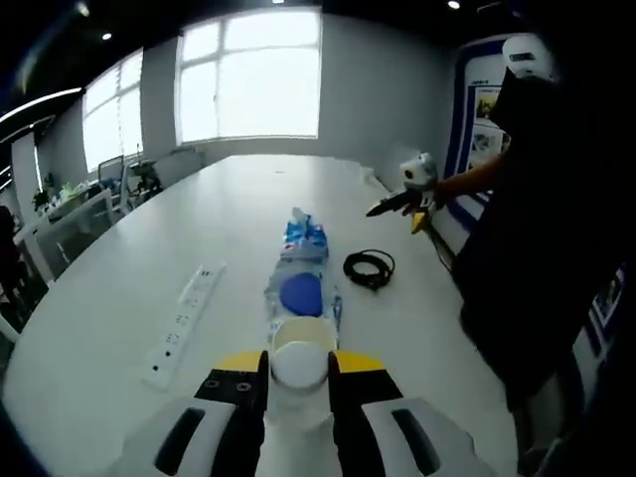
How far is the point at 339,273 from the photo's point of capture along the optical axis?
43.4 cm

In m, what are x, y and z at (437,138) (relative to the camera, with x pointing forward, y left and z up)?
(1.705, -1.396, 1.226)

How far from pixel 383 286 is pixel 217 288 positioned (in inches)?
13.10

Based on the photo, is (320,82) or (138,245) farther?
(320,82)

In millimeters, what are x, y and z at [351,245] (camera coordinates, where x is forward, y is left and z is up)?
(517, -107, 17)

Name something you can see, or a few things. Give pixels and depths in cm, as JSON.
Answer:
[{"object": "blue disc", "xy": [301, 295], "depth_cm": 36.0}, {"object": "white power strip", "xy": [184, 323], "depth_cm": 31.7}, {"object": "blue tissue pack", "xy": [306, 238], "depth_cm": 46.9}, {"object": "white table", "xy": [238, 199], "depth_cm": 77.0}]

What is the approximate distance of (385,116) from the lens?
1715mm

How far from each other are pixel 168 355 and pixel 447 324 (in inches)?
19.51

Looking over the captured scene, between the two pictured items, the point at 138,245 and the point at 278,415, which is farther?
the point at 138,245

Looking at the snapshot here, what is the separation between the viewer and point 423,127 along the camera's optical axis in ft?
5.505

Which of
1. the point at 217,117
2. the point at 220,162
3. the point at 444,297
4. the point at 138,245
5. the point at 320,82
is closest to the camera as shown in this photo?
the point at 444,297

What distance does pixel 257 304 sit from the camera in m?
0.365

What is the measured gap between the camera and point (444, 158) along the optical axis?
1.773 m

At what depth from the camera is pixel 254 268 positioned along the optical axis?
0.443m

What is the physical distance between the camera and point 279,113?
76.42 inches

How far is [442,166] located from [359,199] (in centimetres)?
178.3

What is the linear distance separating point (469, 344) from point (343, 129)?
216.1cm

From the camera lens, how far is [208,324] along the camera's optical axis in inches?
12.66
